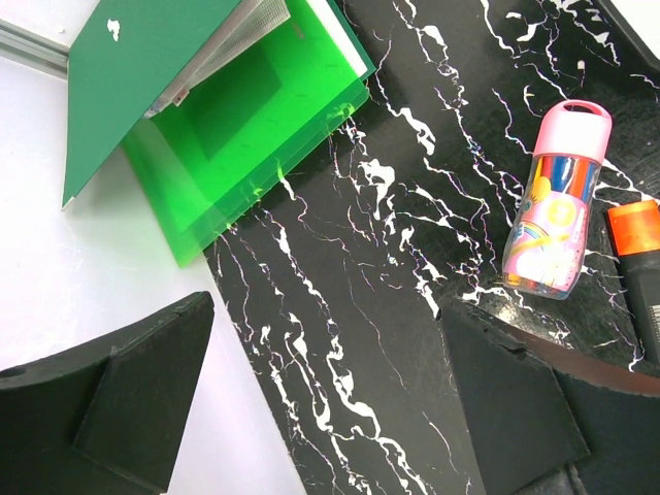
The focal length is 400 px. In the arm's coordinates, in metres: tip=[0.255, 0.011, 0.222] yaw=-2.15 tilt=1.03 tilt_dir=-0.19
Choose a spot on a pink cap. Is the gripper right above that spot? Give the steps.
Pink cap: pixel (571, 133)
Going straight down, the gripper lands at: (465, 287)
Error right in the image: about 0.079 m
Error up in the image: about 0.104 m
Image right, in the arm's axes = (cos(yaw), sin(yaw)) = (cos(-2.15), sin(-2.15)) = (-0.547, -0.837)
Image up, in the arm's axes = (-sin(yaw), cos(yaw)) = (0.837, -0.547)
Move = error right * image right + error up * image up = 0.079 * (-0.547, -0.837) + 0.104 * (0.837, -0.547) = (0.044, -0.123) m
Goal = tip + move = (0.255, 0.011) + (0.044, -0.123) = (0.299, -0.112) m
Distance to move = sqrt(0.044^2 + (-0.123)^2) = 0.131 m
Lined up (within 0.02 m)? 0.131 >= 0.02, so no
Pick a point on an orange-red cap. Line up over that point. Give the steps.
Orange-red cap: pixel (635, 221)
Going straight down, the gripper lands at: (465, 287)
Error right in the image: about 0.114 m
Error up in the image: about 0.047 m
Image right, in the arm's axes = (cos(yaw), sin(yaw)) = (cos(-2.15), sin(-2.15)) = (-0.547, -0.837)
Image up, in the arm's axes = (-sin(yaw), cos(yaw)) = (0.837, -0.547)
Move = error right * image right + error up * image up = 0.114 * (-0.547, -0.837) + 0.047 * (0.837, -0.547) = (-0.023, -0.121) m
Goal = tip + move = (0.255, 0.011) + (-0.023, -0.121) = (0.232, -0.110) m
Distance to move = sqrt((-0.023)^2 + (-0.121)^2) = 0.123 m
Lined up before the move (within 0.02 m)? 0.123 >= 0.02, so no
